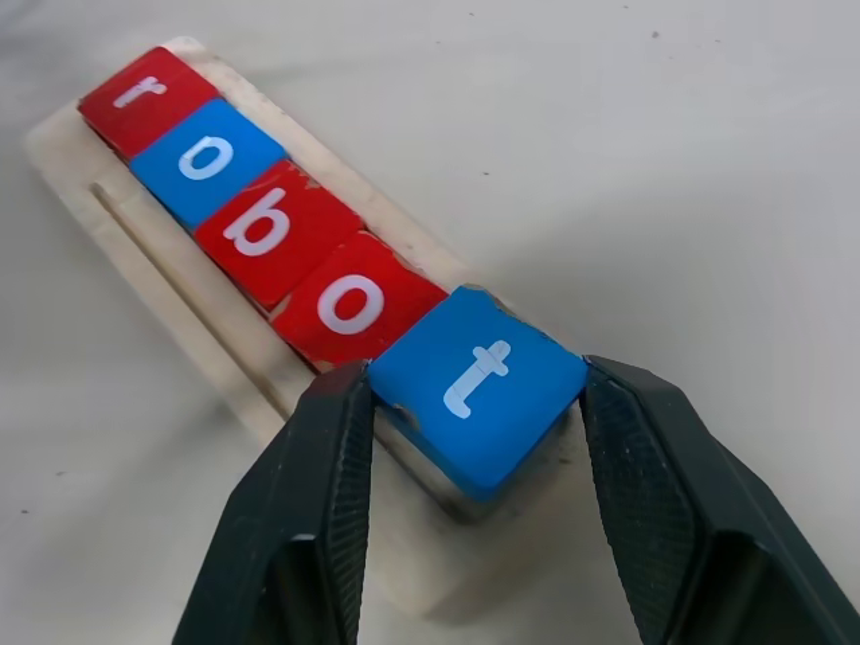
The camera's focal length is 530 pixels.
Question: Give your best guess for how wide the blue block at pixel <476, 376> is. Give it in cm. Tell me briefly.
Answer: Somewhere near 3.1 cm.

